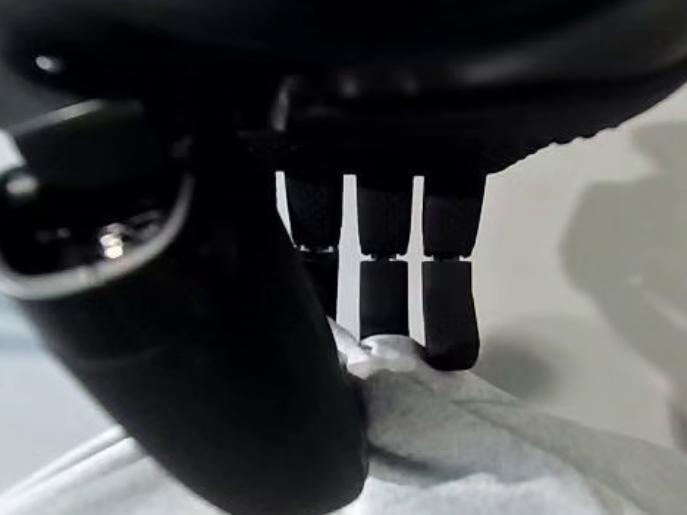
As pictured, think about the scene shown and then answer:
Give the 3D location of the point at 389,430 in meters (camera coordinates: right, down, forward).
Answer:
(0.011, 0.040, 0.099)

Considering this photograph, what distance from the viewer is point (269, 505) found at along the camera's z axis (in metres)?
0.08

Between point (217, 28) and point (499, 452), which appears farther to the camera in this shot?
point (499, 452)

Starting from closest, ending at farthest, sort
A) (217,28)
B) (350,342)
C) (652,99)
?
(217,28) → (652,99) → (350,342)

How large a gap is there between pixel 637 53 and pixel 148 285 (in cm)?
7.4

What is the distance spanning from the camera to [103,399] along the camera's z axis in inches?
2.73

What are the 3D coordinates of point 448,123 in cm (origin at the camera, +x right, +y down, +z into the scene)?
(1.5, -1.9, 6.6)

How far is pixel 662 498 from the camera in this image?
130 mm

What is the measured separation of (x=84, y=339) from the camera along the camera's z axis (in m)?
0.06

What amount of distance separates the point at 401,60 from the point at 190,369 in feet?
0.17

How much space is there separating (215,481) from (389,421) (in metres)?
0.04

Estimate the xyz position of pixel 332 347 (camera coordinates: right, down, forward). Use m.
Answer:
(-0.002, 0.017, 0.081)

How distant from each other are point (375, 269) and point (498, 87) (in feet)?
0.30

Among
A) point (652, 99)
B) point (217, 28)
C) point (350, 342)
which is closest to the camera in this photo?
point (217, 28)

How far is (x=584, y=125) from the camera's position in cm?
7.5

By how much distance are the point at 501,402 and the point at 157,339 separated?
0.304 feet

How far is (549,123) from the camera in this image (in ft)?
0.24

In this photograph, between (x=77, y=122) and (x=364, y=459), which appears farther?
(x=364, y=459)

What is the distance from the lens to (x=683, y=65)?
0.07m

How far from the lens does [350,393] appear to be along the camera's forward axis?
9.0 cm

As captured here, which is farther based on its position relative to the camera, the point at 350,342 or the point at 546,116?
the point at 350,342

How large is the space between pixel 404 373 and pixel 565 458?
0.05m

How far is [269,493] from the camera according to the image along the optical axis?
82 mm
